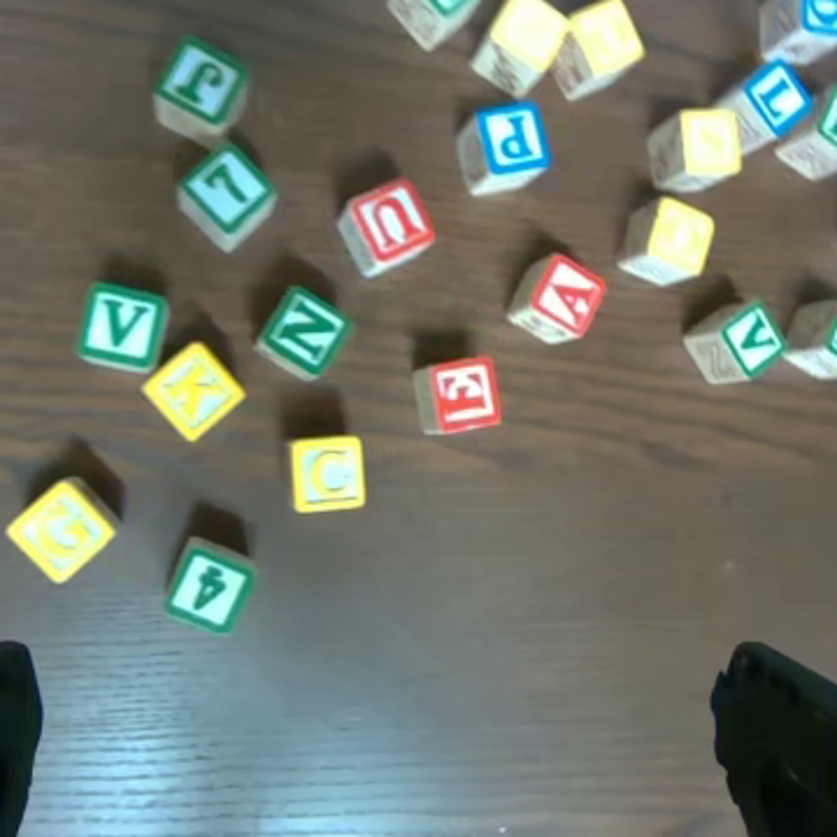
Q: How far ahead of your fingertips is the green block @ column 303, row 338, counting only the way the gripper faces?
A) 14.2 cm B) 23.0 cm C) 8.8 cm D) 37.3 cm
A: B
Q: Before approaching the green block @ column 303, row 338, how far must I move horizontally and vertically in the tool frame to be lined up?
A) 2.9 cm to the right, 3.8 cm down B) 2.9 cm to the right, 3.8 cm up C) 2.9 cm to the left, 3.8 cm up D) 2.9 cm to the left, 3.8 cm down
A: D
